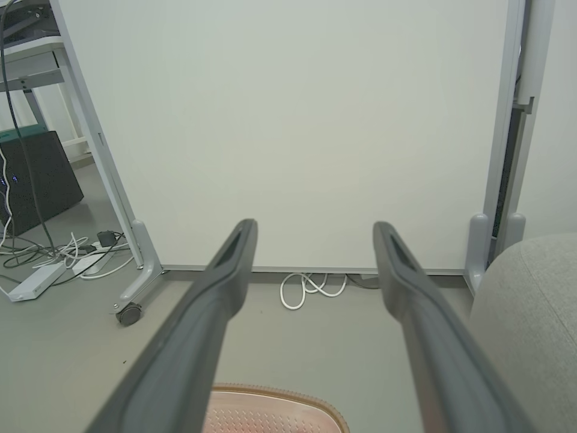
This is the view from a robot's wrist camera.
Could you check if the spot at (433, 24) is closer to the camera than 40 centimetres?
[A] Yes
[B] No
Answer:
[B] No
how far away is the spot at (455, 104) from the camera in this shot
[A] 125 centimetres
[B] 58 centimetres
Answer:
[B] 58 centimetres
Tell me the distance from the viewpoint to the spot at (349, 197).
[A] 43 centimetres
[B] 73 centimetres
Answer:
[B] 73 centimetres
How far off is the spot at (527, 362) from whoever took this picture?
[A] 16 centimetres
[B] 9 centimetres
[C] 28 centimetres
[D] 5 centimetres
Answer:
[C] 28 centimetres
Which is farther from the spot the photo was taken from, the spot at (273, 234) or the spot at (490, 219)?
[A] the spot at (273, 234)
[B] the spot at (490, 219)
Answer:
[A] the spot at (273, 234)
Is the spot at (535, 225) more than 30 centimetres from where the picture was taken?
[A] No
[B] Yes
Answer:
[B] Yes
